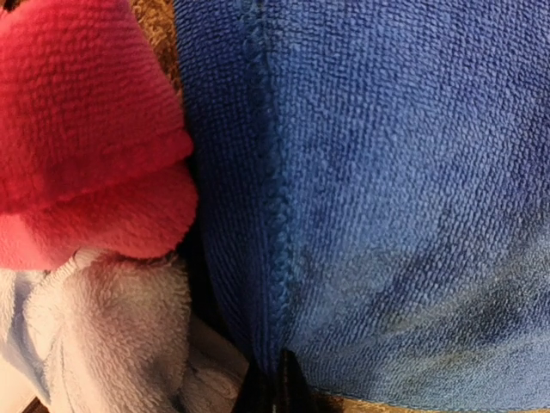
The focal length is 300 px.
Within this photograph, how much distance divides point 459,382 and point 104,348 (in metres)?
0.11

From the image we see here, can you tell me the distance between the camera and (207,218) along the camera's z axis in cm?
7.1

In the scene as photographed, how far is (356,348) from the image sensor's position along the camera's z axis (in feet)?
0.25

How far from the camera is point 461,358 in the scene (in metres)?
0.07

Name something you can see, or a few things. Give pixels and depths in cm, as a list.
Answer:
- pink towel (77,129): 3.1 cm
- pale blue towel (103,335): 6.2 cm

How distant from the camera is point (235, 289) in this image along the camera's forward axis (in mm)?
78

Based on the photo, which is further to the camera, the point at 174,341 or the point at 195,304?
the point at 195,304

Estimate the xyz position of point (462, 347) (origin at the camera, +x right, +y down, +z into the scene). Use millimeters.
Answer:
(55, 39, 64)

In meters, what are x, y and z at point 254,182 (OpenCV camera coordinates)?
(-0.003, -0.005, 0.061)

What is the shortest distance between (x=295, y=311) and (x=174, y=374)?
4.0 cm

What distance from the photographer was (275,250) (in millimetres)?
67

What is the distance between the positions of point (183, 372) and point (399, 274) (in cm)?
6.9

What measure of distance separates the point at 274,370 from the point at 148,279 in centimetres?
4.6

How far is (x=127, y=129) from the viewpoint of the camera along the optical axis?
3.9cm

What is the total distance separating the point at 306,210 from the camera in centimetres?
6.1

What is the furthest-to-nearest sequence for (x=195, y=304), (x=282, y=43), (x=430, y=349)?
(x=195, y=304) > (x=430, y=349) > (x=282, y=43)

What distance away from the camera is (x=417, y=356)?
0.07m
